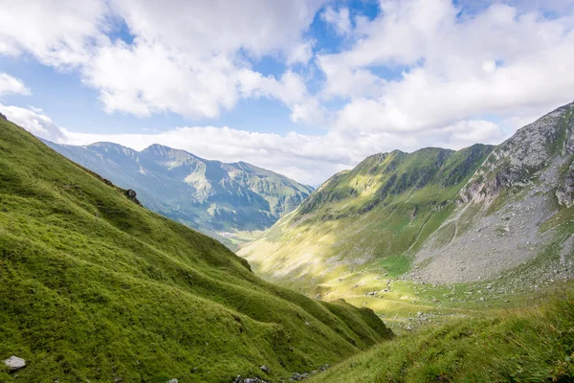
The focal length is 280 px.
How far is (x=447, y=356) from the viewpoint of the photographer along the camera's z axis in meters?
9.73

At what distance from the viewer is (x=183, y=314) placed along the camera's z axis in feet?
110

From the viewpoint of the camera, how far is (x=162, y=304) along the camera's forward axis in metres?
32.9

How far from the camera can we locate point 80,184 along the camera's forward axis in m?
57.4

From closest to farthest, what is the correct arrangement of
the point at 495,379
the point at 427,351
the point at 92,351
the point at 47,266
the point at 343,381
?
the point at 495,379 < the point at 427,351 < the point at 343,381 < the point at 92,351 < the point at 47,266

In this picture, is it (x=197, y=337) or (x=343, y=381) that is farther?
(x=197, y=337)

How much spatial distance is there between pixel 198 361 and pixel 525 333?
2998 cm

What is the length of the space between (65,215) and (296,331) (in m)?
40.6

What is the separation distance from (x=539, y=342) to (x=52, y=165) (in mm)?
76254

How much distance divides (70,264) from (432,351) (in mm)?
34467

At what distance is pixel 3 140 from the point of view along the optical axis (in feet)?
186

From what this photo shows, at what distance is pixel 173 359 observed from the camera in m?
27.2

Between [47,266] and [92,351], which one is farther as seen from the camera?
[47,266]

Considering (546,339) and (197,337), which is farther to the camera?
(197,337)

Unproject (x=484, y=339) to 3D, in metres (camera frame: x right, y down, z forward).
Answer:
(6.60, 4.94, 9.23)

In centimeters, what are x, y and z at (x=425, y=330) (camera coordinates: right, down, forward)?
(737, 742, 1473)

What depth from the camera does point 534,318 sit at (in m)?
7.50

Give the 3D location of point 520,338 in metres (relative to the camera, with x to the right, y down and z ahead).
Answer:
(5.83, 3.66, 6.89)

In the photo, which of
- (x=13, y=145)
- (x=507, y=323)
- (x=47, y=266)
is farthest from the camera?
(x=13, y=145)

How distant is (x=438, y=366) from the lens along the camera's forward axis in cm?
905

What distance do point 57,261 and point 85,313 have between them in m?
7.54

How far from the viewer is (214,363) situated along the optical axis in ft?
96.3

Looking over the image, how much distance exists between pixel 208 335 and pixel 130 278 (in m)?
12.0
